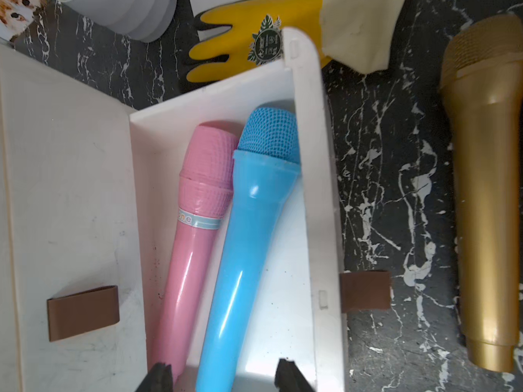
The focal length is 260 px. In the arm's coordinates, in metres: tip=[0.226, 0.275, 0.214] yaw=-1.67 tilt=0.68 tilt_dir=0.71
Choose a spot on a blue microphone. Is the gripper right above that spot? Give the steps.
Blue microphone: pixel (250, 250)
Spot straight below the gripper: (305, 296)
Error right in the image ≈ -0.032 m
Error up in the image ≈ 0.035 m
Image right, in the arm's axes = (cos(yaw), sin(yaw)) = (cos(-1.67), sin(-1.67)) = (-0.099, -0.995)
Image up, in the arm's axes = (-sin(yaw), cos(yaw)) = (0.995, -0.099)
Move = error right · image right + error up · image up = -0.032 · (-0.099, -0.995) + 0.035 · (0.995, -0.099) = (0.038, 0.028) m
New position = tip + move = (0.226, 0.275) + (0.038, 0.028) = (0.264, 0.303) m
Distance to move = √(0.038² + 0.028²) = 0.047 m
Lined up (within 0.02 m)? 0.047 ≥ 0.02, so no
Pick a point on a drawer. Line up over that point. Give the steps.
Drawer: pixel (313, 234)
Spot straight below the gripper: (305, 296)
Error right in the image ≈ 0.018 m
Error up in the image ≈ 0.048 m
Image right, in the arm's axes = (cos(yaw), sin(yaw)) = (cos(-1.67), sin(-1.67)) = (-0.099, -0.995)
Image up, in the arm's axes = (-sin(yaw), cos(yaw)) = (0.995, -0.099)
Move = error right · image right + error up · image up = 0.018 · (-0.099, -0.995) + 0.048 · (0.995, -0.099) = (0.046, -0.023) m
New position = tip + move = (0.226, 0.275) + (0.046, -0.023) = (0.272, 0.252) m
Distance to move = √(0.046² + (-0.023)²) = 0.051 m
Lined up already (within 0.02 m)? 0.051 ≥ 0.02, so no
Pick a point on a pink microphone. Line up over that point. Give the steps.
Pink microphone: pixel (198, 234)
Spot straight below the gripper: (305, 296)
Error right in the image ≈ -0.076 m
Error up in the image ≈ 0.045 m
Image right, in the arm's axes = (cos(yaw), sin(yaw)) = (cos(-1.67), sin(-1.67)) = (-0.099, -0.995)
Image up, in the arm's axes = (-sin(yaw), cos(yaw)) = (0.995, -0.099)
Move = error right · image right + error up · image up = -0.076 · (-0.099, -0.995) + 0.045 · (0.995, -0.099) = (0.052, 0.071) m
New position = tip + move = (0.226, 0.275) + (0.052, 0.071) = (0.278, 0.346) m
Distance to move = √(0.052² + 0.071²) = 0.088 m
Lined up already (within 0.02 m)? 0.088 ≥ 0.02, so no
